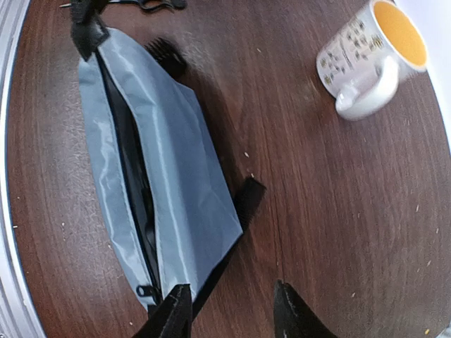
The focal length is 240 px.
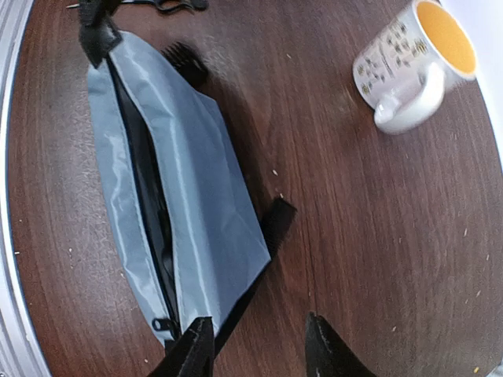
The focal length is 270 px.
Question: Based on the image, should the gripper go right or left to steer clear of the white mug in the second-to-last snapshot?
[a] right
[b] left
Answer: [b]

